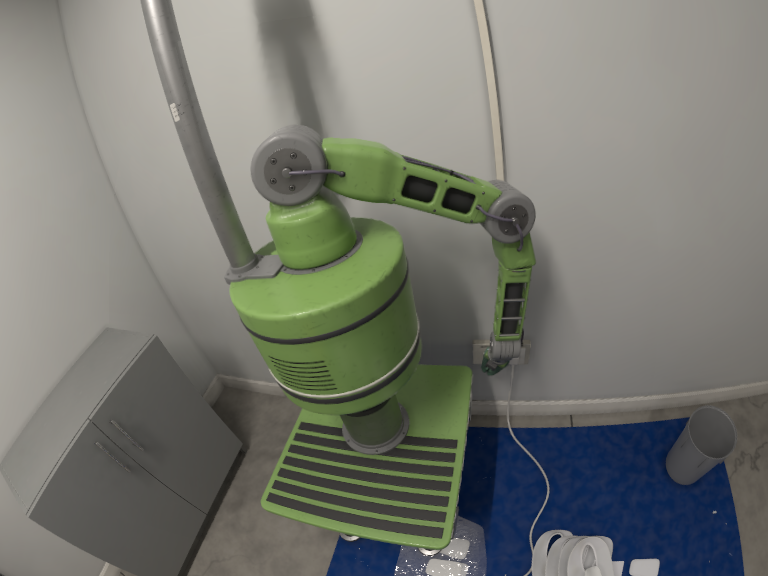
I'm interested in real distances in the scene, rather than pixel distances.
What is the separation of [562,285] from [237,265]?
91.9 cm

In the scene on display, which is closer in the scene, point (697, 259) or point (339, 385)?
point (339, 385)

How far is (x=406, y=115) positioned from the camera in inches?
32.28

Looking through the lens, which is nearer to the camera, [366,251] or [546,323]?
[366,251]

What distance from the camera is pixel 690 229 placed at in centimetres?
76.0

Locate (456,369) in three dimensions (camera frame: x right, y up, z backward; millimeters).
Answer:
(230, -259, -1077)

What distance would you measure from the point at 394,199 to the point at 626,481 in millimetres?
1387

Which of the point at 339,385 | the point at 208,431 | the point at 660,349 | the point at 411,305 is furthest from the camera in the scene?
the point at 208,431

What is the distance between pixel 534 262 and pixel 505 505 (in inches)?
38.35

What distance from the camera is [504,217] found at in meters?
0.621

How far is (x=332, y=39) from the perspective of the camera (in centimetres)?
72.9

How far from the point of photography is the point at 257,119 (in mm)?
908

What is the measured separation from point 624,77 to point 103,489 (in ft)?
6.213

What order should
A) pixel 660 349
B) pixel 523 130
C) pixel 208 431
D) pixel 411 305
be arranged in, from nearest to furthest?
1. pixel 411 305
2. pixel 523 130
3. pixel 660 349
4. pixel 208 431

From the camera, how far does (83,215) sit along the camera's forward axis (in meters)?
1.068

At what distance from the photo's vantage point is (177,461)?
1075 mm

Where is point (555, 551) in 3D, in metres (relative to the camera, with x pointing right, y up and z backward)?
(0.588, -0.903, -0.861)

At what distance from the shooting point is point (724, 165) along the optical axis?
61.3 cm

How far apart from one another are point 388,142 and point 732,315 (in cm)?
139.6

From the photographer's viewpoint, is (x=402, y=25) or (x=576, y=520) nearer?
(x=402, y=25)

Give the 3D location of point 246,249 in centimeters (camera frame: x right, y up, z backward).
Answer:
(-25.9, 7.3, -62.3)

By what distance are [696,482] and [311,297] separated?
1.629 metres

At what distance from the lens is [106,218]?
1186 millimetres
